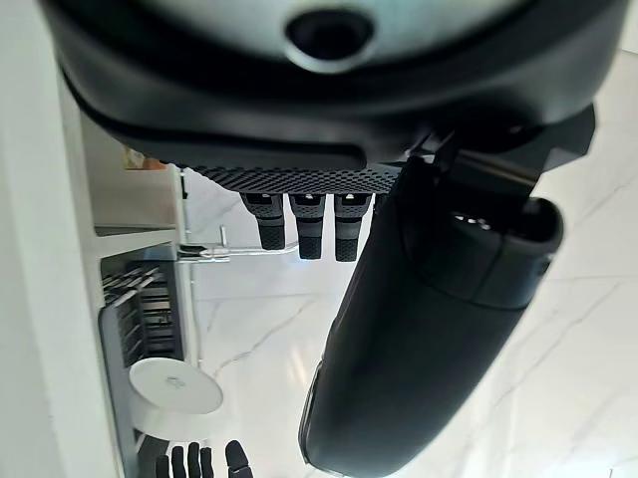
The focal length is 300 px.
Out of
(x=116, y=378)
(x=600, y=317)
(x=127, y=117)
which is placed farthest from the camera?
(x=600, y=317)

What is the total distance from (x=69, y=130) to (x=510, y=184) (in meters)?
0.316

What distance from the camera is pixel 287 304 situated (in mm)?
836

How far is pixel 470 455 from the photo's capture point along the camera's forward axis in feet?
3.234

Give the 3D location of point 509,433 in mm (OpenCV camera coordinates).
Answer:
(590, 605, 1006)

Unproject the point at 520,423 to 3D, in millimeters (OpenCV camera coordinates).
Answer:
(629, 574, 1009)

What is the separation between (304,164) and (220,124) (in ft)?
0.062

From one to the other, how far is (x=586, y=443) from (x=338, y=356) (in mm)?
1527

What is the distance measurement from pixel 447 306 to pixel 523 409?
48.42 inches

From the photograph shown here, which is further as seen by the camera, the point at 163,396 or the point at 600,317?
the point at 600,317

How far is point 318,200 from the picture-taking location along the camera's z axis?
154 mm

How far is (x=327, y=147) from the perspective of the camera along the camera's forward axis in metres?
0.063

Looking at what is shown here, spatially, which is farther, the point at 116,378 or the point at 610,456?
the point at 610,456

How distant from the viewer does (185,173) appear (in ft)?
2.353

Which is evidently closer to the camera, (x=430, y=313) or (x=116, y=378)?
(x=430, y=313)

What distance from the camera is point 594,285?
979mm

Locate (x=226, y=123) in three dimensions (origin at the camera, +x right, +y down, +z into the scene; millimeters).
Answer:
(-21, -25, 60)

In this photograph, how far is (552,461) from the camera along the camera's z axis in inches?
42.05

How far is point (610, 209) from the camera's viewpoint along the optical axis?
0.943m

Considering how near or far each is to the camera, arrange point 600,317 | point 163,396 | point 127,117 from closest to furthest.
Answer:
point 127,117 < point 163,396 < point 600,317

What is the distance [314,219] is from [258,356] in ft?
2.458

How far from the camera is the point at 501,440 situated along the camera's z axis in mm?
1003

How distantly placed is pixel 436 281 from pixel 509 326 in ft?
0.069
